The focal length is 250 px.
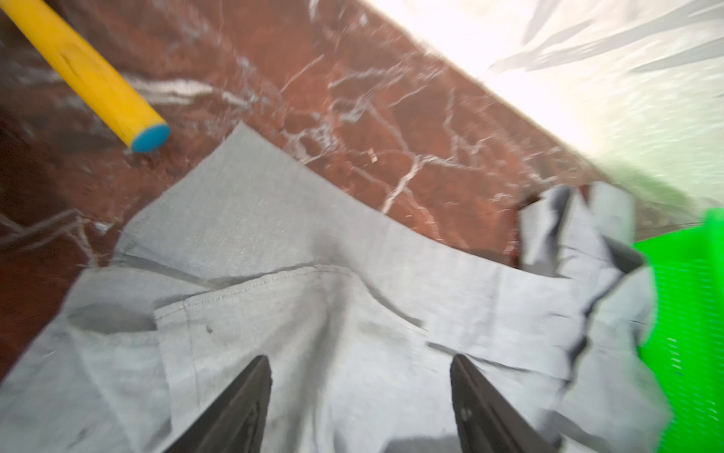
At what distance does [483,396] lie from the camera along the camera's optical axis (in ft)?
0.234

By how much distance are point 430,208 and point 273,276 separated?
16.1cm

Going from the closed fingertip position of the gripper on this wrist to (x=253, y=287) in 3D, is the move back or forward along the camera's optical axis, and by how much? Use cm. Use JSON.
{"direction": "forward", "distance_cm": 8.5}

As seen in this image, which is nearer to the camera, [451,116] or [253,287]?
[253,287]

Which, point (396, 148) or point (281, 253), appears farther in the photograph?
point (396, 148)

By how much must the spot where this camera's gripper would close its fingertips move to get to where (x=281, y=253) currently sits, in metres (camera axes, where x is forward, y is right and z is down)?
(0.097, -0.059, -0.031)

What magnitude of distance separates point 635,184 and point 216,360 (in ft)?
2.214

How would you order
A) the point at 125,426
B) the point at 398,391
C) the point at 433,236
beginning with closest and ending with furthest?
the point at 125,426, the point at 398,391, the point at 433,236

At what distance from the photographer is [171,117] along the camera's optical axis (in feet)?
0.586

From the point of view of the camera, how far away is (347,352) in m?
0.174

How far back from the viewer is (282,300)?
184 mm

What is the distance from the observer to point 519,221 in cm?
30.7

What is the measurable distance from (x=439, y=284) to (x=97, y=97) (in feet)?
0.901

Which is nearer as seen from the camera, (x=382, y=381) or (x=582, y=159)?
(x=382, y=381)

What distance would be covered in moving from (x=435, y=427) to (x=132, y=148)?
0.961ft

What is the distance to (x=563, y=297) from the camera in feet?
0.925

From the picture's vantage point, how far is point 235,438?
7.5cm

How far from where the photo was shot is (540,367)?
270 millimetres

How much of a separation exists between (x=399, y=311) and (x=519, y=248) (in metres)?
0.181

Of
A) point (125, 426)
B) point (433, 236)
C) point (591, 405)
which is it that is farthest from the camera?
point (591, 405)

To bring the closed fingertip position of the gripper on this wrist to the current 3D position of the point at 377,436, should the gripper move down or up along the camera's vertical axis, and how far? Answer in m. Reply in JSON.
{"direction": "down", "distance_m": 0.090}

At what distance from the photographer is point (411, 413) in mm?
208

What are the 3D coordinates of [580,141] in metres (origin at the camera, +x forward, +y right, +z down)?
(0.417, 0.362, -0.130)

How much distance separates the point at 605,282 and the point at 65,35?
1.667ft

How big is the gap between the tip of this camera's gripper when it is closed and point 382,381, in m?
0.112

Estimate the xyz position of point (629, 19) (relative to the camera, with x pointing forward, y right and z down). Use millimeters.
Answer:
(267, 284, -204)

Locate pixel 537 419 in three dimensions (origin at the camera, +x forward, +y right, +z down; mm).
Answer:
(261, 182, 186)
